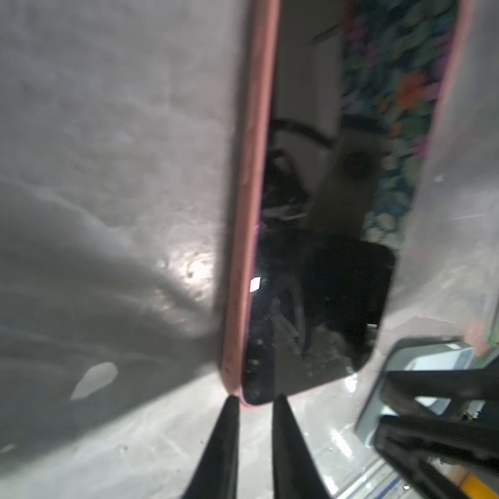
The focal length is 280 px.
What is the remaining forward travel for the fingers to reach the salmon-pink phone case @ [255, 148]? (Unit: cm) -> 2.4cm
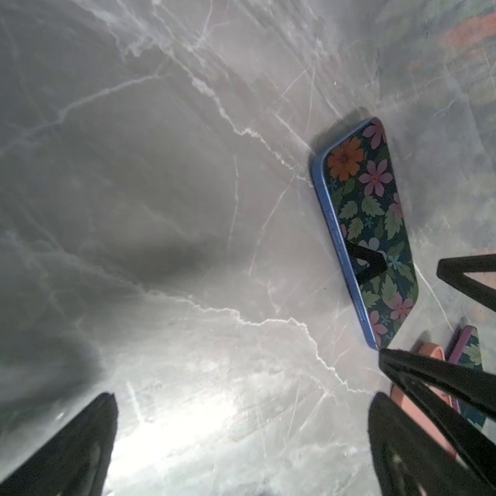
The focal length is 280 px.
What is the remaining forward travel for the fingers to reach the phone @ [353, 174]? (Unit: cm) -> 11.3cm
